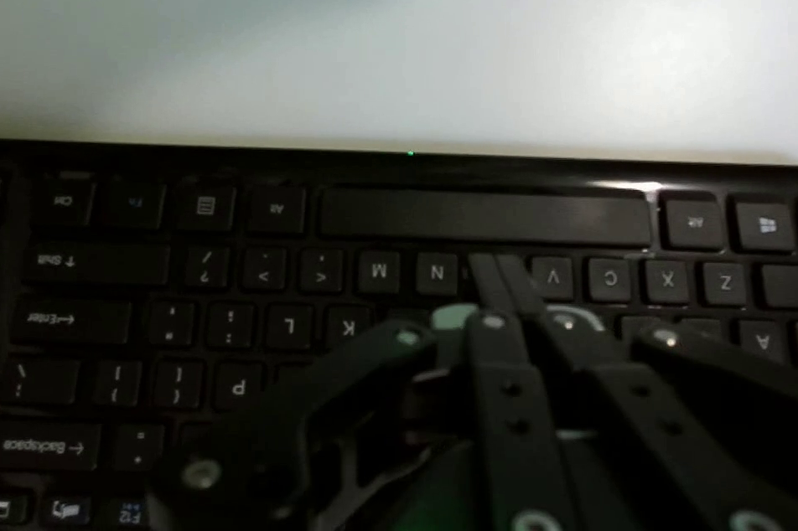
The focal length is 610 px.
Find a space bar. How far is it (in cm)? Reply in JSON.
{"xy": [486, 215], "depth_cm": 20.8}
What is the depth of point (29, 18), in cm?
24.1
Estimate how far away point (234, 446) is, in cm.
9.0
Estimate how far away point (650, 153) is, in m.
0.229
